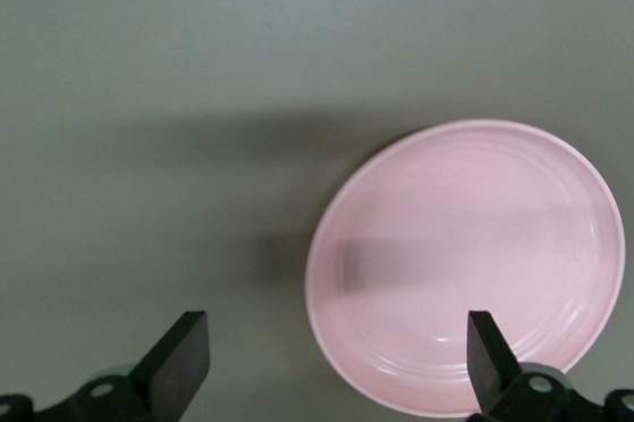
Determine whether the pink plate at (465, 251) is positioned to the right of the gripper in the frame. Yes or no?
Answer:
Yes
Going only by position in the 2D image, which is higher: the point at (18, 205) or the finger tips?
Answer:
In the 2D image, the point at (18, 205) appears higher than the finger tips.
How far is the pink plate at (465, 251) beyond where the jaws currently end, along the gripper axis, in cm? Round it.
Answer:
Estimated 12 cm.
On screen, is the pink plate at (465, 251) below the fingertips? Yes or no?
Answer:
No.
